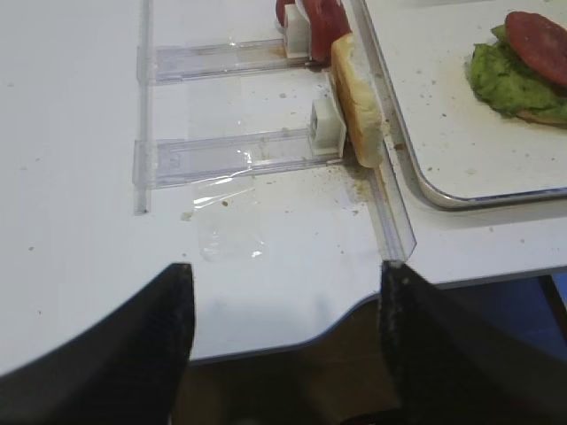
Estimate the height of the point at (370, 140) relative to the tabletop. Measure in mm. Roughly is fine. roughly 59 millimeters
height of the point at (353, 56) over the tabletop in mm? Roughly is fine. roughly 87 millimeters
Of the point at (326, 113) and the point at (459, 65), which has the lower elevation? the point at (459, 65)
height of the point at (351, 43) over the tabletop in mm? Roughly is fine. roughly 88 millimeters
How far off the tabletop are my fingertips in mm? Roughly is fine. roughly 156 millimeters
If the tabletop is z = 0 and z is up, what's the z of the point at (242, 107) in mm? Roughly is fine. roughly 0 millimeters
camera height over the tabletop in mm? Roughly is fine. roughly 275 millimeters
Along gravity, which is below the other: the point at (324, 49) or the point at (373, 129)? the point at (324, 49)
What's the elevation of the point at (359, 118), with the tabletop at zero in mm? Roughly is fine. roughly 72 millimeters
